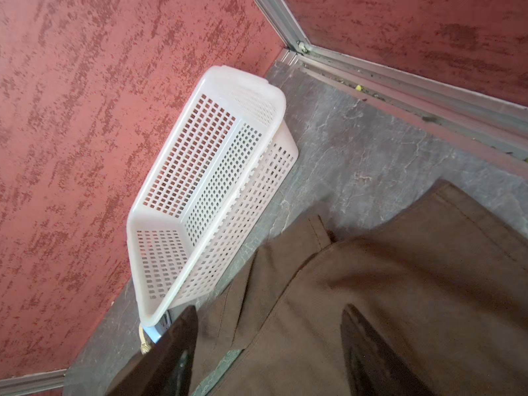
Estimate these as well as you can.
Query: Once the photo is flipped top to bottom, which side of the frame holds the cloth located at <473, 306>, left or right?
Result: right
Query: If the camera had to dodge the cloth located at <473, 306>, which way should it dodge, left or right?
Result: left
